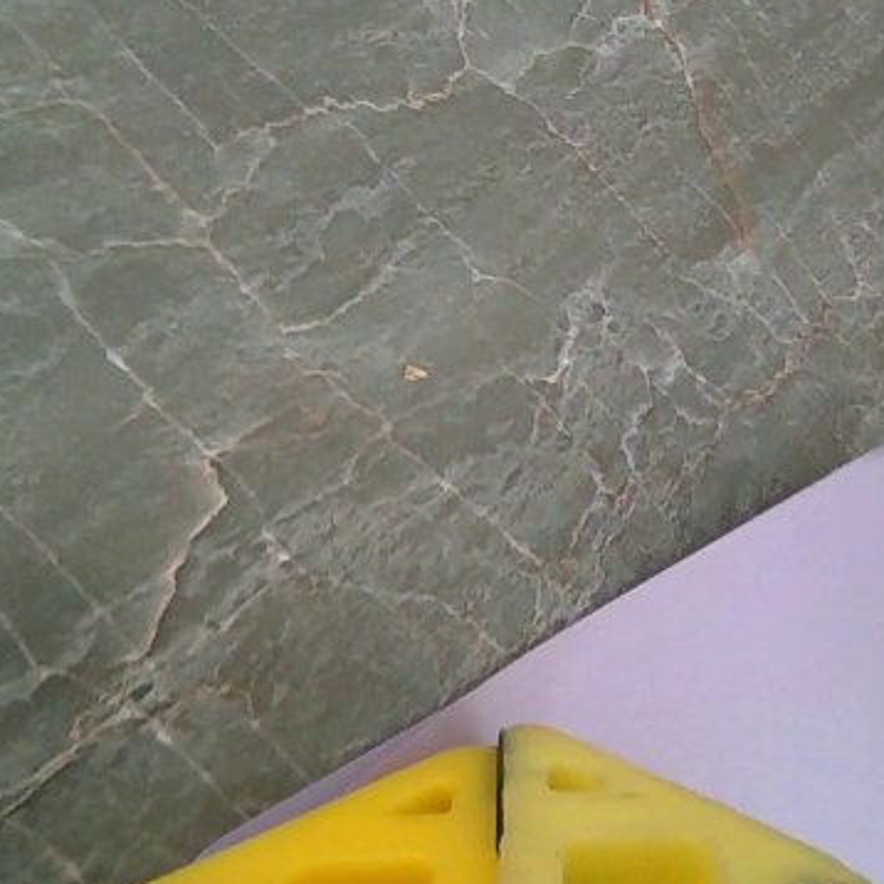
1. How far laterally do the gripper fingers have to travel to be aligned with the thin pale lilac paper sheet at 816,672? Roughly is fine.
right 4 cm
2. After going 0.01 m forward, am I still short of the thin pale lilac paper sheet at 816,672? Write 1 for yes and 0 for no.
1
